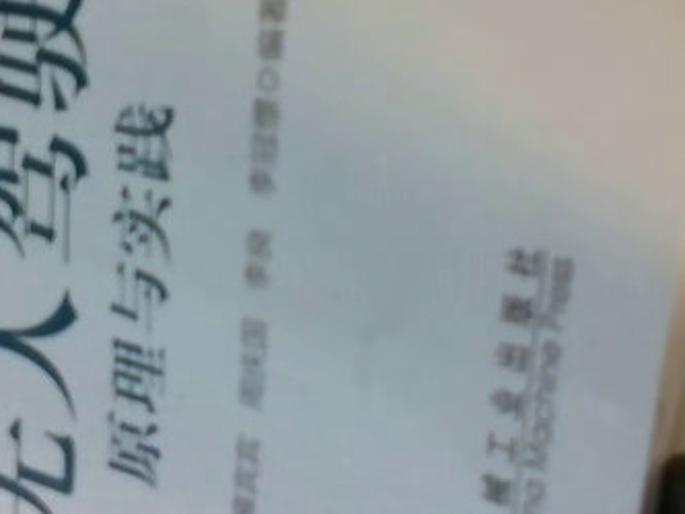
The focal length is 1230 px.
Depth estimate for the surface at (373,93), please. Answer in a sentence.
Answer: In camera coordinates, the surface at (373,93) has a depth of 11.4 centimetres.
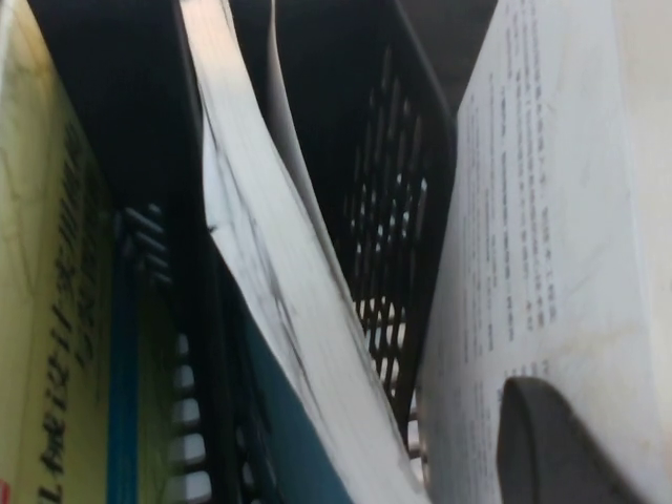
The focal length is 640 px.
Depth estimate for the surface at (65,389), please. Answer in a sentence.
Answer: In camera coordinates, the surface at (65,389) has a depth of 19.1 centimetres.
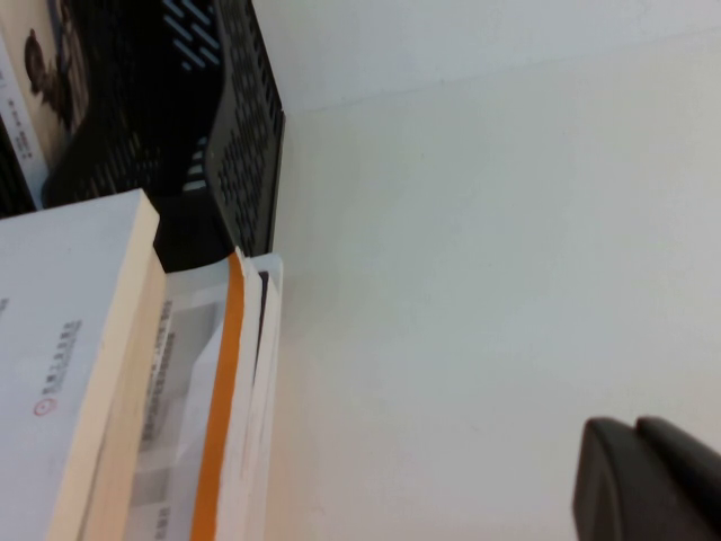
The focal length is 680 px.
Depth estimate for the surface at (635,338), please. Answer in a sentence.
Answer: In camera coordinates, the surface at (635,338) has a depth of 33.0 centimetres.
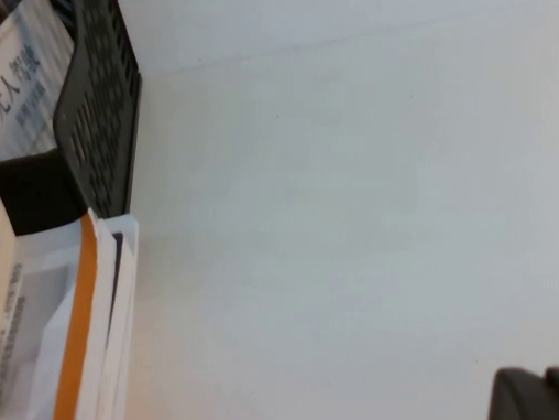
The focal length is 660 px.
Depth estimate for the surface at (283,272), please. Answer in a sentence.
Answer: In camera coordinates, the surface at (283,272) has a depth of 36.8 centimetres.
